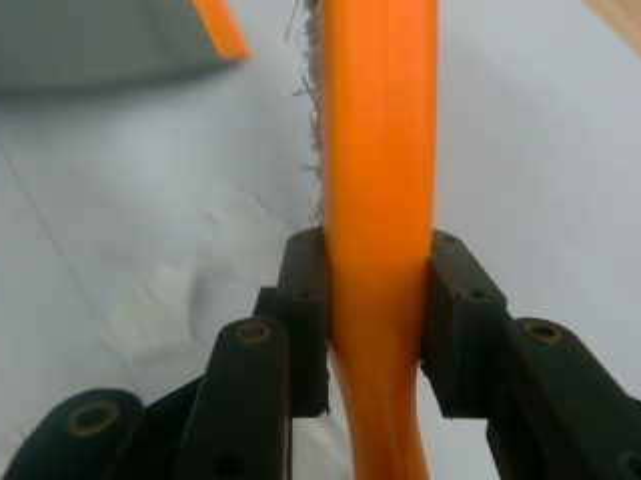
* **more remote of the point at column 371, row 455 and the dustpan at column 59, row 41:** The dustpan at column 59, row 41
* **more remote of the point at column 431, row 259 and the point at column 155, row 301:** The point at column 155, row 301
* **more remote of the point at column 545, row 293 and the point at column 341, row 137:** The point at column 545, row 293
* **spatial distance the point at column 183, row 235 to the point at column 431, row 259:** 14 centimetres
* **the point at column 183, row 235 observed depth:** 20 centimetres
